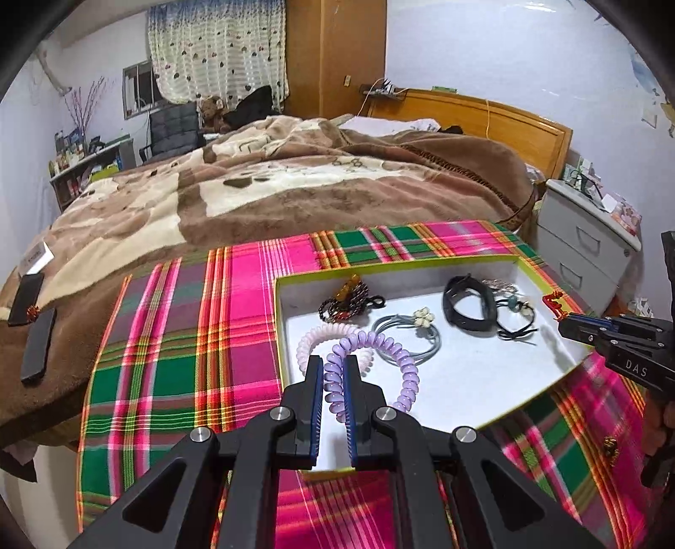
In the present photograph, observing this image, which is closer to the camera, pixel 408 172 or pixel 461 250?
pixel 461 250

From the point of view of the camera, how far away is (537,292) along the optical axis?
0.232m

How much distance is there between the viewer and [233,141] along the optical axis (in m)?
0.975

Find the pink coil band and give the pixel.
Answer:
(312,342)

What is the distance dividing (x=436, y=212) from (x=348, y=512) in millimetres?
558

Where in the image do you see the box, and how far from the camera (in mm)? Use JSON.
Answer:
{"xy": [472, 380], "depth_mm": 172}

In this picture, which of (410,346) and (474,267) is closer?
(410,346)

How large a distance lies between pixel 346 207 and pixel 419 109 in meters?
1.346

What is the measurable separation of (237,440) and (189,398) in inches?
4.81

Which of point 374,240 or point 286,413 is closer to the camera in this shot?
point 286,413

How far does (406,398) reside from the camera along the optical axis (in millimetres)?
117

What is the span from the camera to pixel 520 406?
0.404ft

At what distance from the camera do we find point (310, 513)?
10.7 centimetres

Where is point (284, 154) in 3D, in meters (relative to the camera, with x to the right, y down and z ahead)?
(-0.186, -0.523, 0.850)

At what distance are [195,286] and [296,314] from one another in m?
0.120

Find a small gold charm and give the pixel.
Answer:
(609, 444)

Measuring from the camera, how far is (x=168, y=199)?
541 mm

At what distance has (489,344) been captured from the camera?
197 mm

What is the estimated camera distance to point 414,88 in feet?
4.239

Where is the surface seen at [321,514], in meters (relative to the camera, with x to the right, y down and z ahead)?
(-0.007, 0.123, 0.107)

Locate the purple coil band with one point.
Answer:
(371, 362)
